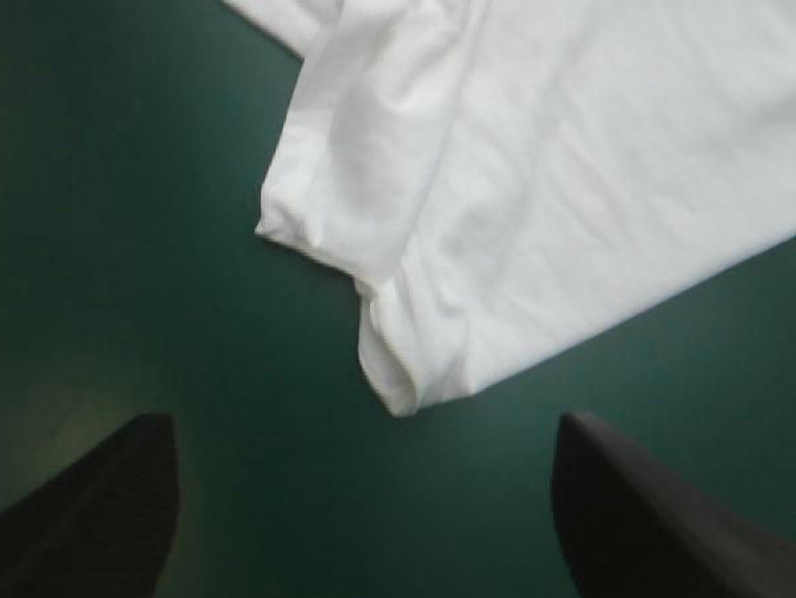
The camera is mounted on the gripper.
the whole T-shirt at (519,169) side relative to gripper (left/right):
Right.
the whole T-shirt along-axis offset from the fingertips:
19.1 cm.
